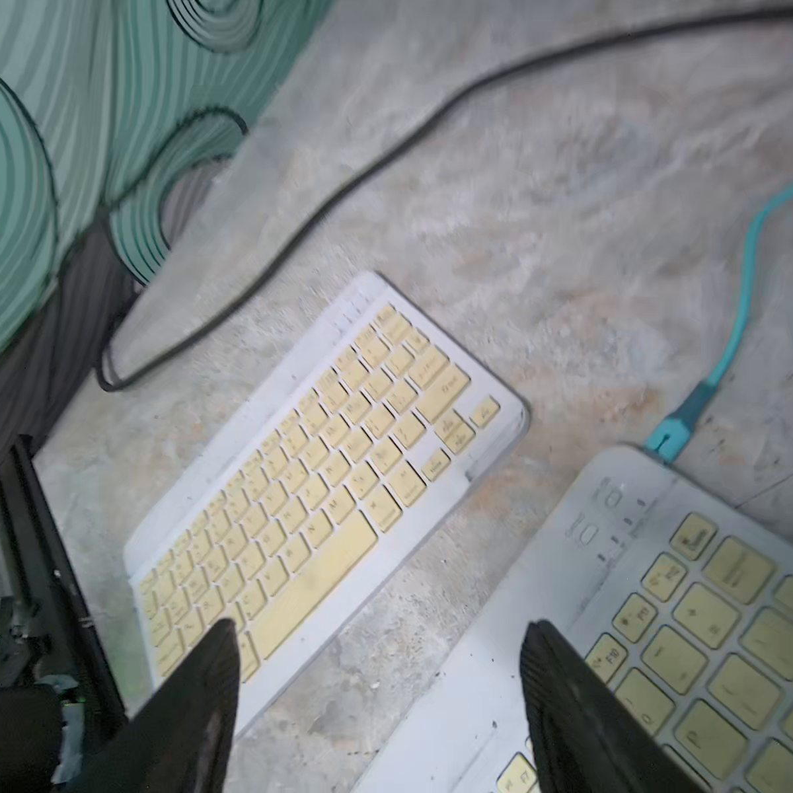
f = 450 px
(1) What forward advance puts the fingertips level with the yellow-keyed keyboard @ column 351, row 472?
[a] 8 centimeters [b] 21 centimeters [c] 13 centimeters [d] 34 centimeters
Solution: [c] 13 centimeters
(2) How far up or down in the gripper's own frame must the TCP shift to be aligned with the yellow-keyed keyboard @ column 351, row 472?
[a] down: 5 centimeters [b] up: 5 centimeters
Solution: [a] down: 5 centimeters
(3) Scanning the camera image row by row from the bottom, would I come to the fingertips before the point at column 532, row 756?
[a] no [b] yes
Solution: [a] no
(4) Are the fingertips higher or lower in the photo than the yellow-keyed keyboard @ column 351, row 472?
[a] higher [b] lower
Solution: [b] lower
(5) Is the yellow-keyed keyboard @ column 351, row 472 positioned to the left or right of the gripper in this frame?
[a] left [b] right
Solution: [a] left
